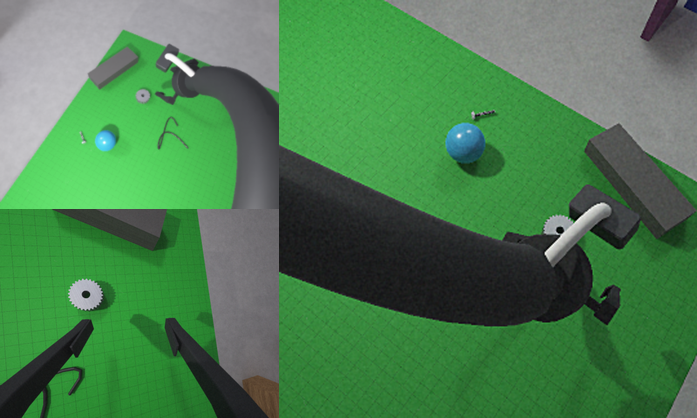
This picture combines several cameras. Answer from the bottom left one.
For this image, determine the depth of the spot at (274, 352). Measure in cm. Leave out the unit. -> 132.2
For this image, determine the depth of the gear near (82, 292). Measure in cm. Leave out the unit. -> 14.8
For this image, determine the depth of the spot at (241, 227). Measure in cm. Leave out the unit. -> 133.5
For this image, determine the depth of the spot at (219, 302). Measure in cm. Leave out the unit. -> 119.1
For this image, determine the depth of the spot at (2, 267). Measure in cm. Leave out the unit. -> 14.4
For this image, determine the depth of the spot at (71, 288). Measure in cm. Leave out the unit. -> 14.5
